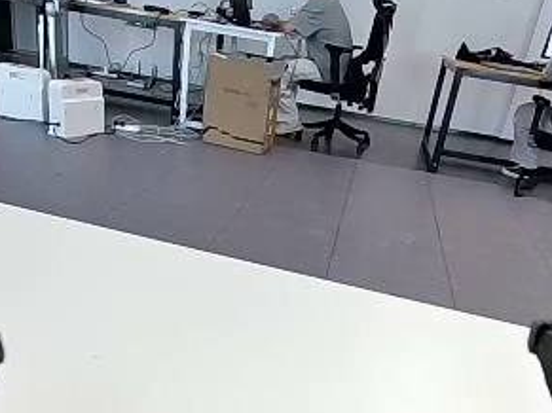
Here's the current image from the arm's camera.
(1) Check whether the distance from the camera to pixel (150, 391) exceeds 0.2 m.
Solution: Yes.
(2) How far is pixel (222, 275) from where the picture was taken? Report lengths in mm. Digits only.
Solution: 376
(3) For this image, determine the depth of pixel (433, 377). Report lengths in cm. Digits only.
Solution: 29.9
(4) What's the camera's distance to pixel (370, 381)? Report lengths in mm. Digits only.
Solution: 290
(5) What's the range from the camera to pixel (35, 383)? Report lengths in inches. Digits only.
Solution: 10.3
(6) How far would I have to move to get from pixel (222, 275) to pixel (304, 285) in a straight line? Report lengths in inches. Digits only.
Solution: 2.1
